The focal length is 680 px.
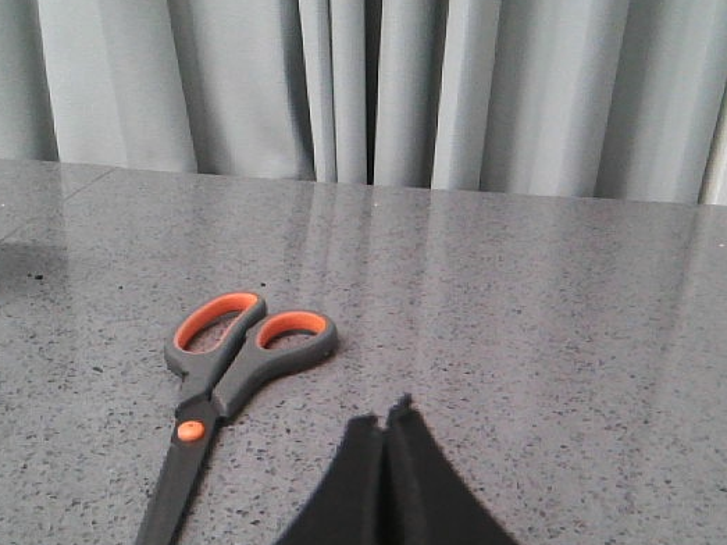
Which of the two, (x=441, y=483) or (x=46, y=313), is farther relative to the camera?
(x=46, y=313)

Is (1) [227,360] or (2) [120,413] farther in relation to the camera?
(1) [227,360]

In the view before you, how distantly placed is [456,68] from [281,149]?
19.1 cm

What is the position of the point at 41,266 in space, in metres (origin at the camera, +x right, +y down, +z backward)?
(-0.199, -0.004, -0.430)

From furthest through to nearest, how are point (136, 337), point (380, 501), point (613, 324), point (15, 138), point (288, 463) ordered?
point (15, 138)
point (613, 324)
point (136, 337)
point (288, 463)
point (380, 501)

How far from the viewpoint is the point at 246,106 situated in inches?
26.75

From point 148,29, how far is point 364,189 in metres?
0.238

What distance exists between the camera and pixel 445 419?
295 millimetres

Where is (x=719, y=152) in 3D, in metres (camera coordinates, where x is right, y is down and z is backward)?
(0.347, -0.117, -0.658)

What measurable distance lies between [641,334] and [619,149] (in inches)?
13.57

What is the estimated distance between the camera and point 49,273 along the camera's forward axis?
1.384ft

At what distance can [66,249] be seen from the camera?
1.510 feet

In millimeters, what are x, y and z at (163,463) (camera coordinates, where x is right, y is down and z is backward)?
(-76, 73, -262)

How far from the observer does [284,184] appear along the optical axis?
2.095 feet

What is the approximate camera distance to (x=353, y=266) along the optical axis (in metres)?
0.457

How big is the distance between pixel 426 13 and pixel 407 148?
0.125 m

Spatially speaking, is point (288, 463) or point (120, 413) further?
point (120, 413)

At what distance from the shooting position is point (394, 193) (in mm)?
629

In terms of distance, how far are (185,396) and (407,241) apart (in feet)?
0.847

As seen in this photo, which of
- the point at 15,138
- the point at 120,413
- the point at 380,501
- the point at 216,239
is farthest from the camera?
the point at 15,138

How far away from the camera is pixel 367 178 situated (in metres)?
0.700

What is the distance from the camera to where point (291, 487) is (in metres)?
0.251

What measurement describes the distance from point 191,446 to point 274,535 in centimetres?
5.4
